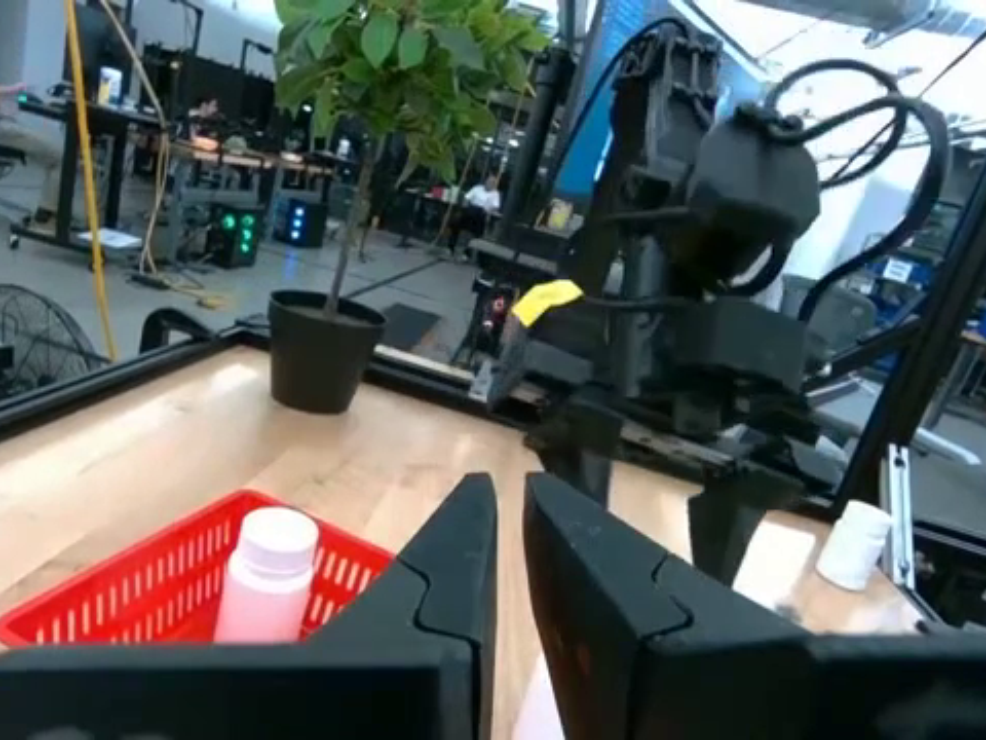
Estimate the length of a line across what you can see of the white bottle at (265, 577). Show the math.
Real size ≈ 3.7 cm
Edges: (227, 570), (308, 585)
Size in pixels = √((308 − 227)² + (585 − 570)²) = 82 px
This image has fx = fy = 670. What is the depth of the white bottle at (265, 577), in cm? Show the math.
Depth = focal length × real size ÷ size in pixels = 670 × 3.7 ÷ 82 = 30.2 cm
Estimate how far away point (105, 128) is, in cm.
383.8
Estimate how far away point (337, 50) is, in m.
0.51
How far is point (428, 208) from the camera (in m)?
4.71
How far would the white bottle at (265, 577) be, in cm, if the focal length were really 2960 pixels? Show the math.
Depth = focal length × real size ÷ size in pixels = 2960 × 3.7 ÷ 82 = 133.6 cm
